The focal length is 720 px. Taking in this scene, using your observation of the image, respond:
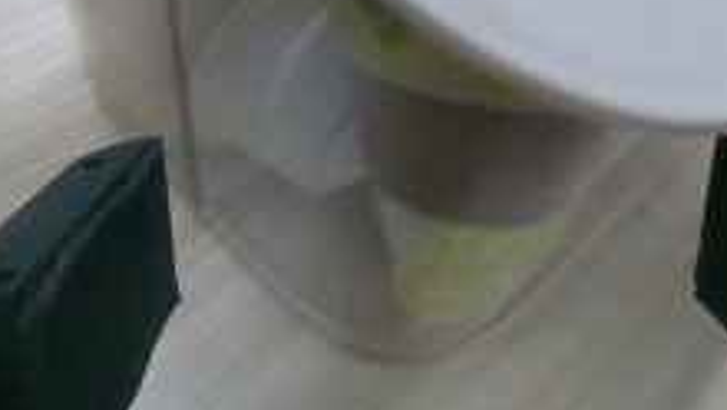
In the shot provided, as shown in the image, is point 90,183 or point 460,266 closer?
point 90,183

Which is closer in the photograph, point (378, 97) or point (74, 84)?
point (378, 97)

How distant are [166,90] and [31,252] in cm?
8.9

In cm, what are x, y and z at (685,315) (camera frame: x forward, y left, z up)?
(19.6, -8.7, -2.9)

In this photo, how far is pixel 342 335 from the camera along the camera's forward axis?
173 millimetres

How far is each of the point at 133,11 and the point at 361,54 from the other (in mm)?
65

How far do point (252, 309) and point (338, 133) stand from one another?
0.06 metres

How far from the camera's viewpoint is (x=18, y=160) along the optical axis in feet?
0.62

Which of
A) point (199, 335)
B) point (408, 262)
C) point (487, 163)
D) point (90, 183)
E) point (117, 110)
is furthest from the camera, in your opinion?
point (117, 110)

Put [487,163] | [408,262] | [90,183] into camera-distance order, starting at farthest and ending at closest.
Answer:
[408,262]
[487,163]
[90,183]

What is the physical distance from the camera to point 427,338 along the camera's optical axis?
17.4 cm

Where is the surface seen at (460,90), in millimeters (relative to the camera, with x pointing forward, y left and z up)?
(92, -13, 15)

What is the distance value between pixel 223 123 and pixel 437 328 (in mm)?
70

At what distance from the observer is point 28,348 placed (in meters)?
0.07

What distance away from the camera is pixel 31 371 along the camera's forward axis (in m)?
0.07

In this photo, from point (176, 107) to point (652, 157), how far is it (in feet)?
0.48

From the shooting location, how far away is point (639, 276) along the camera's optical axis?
0.20m

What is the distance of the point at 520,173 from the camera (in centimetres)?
10.5

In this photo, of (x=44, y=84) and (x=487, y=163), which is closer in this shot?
(x=487, y=163)

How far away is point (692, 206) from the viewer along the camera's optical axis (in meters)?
0.21

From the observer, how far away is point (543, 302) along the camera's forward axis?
0.627ft

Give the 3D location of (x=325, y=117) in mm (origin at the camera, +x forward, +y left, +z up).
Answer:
(139, 7, 17)

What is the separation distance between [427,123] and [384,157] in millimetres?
17
